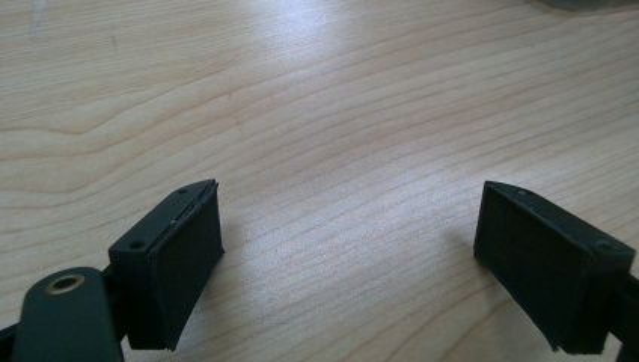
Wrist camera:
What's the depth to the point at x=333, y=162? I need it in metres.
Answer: About 0.117 metres
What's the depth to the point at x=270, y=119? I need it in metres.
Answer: About 0.126 metres
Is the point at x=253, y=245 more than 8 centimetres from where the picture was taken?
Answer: Yes
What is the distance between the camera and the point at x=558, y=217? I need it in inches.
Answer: About 2.6 inches
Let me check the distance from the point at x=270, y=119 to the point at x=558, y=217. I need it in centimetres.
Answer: About 9.6 centimetres
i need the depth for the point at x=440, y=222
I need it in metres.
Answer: About 0.107 metres
